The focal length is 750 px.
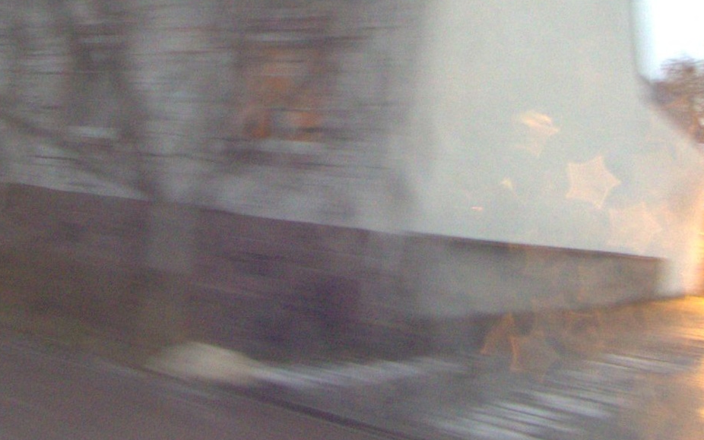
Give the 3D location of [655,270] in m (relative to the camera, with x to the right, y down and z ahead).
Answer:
(7.29, 1.18, 18.70)

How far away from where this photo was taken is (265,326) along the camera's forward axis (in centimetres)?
690

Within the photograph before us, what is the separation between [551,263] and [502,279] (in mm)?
1905

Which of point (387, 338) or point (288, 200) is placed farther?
point (288, 200)

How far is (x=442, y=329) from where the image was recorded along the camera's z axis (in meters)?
9.25

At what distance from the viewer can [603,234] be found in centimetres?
1501

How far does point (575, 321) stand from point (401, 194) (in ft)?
17.4

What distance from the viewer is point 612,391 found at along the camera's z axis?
284 inches

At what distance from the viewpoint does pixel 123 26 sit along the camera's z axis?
5.81 m

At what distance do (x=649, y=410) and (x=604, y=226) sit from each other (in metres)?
8.92

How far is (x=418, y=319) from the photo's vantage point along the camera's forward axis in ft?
29.5

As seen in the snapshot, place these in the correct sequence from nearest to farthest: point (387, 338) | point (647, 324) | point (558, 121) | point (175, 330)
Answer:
point (175, 330)
point (387, 338)
point (558, 121)
point (647, 324)

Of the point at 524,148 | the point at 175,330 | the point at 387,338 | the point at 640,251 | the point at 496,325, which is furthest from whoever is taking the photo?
the point at 640,251

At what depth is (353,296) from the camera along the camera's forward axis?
760 cm

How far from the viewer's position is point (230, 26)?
5.92m

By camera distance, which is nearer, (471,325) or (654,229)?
(471,325)

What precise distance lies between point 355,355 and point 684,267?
684 inches

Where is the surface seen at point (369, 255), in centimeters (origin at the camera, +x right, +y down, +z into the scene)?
(20, 42, 908)

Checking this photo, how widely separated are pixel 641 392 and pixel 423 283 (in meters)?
2.68

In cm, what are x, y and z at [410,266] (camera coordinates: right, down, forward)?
(67, 53, 889)

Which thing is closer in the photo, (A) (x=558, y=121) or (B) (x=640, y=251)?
(A) (x=558, y=121)

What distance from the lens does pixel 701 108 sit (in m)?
59.6

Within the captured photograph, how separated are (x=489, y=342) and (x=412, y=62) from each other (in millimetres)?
3393
